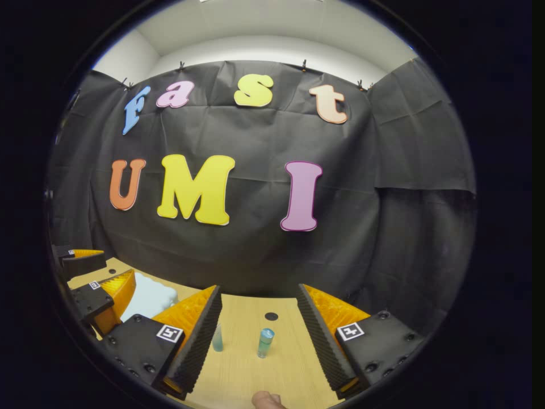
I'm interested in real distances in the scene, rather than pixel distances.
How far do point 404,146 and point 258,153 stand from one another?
2.329ft

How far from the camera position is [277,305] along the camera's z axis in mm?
712

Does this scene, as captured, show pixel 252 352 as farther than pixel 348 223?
No

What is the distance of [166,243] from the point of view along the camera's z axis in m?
0.73

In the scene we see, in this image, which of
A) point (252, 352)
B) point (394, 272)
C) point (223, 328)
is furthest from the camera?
point (394, 272)

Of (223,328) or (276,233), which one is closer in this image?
(223,328)

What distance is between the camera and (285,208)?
28.26 inches

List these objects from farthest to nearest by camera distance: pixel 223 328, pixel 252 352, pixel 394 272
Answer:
pixel 394 272, pixel 223 328, pixel 252 352

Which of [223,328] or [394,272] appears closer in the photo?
[223,328]

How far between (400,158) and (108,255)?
172.7 centimetres

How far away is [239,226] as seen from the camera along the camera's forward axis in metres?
0.71

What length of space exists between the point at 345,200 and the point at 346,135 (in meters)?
0.35

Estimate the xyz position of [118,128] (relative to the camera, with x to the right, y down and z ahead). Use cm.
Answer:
(-90.2, -56.5, 75.1)

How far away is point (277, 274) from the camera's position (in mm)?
749

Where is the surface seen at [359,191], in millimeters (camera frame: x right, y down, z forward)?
(415, -80, 821)

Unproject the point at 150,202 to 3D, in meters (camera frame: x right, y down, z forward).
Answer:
(-0.572, -0.025, 0.745)

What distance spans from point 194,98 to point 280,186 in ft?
2.30

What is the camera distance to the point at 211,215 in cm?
71.6

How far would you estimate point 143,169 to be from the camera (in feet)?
2.47

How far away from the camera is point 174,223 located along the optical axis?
73.1cm

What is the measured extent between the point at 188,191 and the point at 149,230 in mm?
310

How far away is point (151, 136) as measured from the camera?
2.495 feet

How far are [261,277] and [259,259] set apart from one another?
0.326 ft
